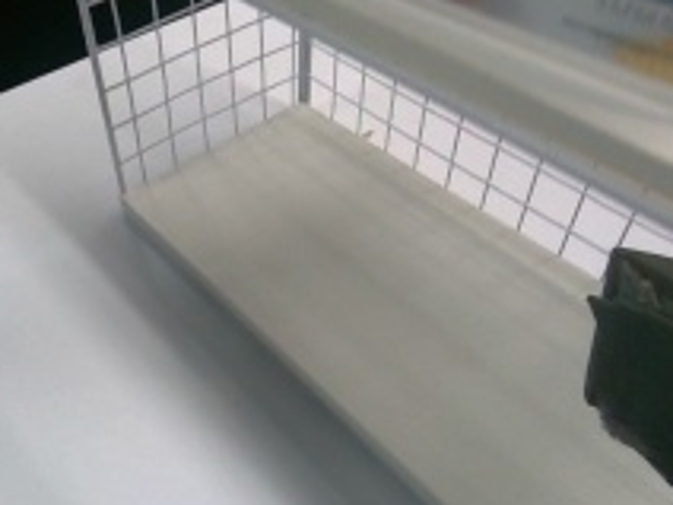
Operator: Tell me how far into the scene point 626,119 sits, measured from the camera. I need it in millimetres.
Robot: 161 millimetres.
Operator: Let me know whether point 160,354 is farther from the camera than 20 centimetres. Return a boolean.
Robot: True
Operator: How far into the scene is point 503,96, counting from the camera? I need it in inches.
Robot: 7 inches.
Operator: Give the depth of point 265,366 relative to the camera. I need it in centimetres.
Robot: 35 centimetres.
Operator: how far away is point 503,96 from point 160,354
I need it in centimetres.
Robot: 24 centimetres.
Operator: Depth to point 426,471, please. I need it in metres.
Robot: 0.30 metres.
